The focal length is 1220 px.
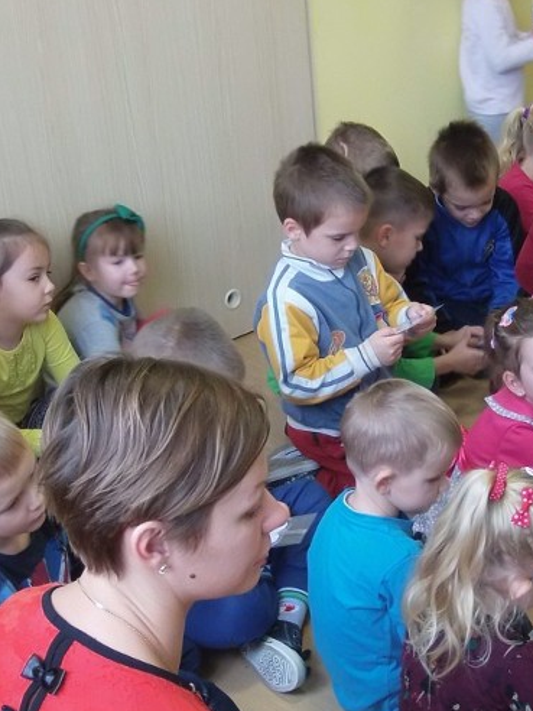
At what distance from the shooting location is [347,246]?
303cm

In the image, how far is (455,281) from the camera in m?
3.70

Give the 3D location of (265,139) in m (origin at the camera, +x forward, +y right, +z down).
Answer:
(4.13, 0.00, -0.72)

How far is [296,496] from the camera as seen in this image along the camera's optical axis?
2.98 m

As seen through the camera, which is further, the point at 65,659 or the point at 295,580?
the point at 295,580

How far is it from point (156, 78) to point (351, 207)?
45.2 inches

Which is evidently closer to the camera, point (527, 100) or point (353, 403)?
point (353, 403)

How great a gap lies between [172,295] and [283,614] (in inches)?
65.7

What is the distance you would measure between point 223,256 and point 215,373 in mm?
2808

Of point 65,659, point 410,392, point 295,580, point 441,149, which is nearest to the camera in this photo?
point 65,659

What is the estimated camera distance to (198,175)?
4016mm

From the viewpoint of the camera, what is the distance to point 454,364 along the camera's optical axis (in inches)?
141

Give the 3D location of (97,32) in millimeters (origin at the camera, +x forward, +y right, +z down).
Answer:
(3688, -488, -944)

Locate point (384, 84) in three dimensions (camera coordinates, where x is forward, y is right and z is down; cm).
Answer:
(439, 43, -97)

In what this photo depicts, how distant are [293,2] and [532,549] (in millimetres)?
2646

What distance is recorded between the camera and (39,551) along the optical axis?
2.36m

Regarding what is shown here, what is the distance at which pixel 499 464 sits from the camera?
2706 mm

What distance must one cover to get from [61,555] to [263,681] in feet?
1.76

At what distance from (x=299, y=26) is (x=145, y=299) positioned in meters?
1.05

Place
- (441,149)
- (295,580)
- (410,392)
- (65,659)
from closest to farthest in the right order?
(65,659) < (410,392) < (295,580) < (441,149)

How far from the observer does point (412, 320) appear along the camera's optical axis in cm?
312

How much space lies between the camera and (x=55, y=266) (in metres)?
3.76

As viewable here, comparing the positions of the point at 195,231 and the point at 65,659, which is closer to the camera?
the point at 65,659
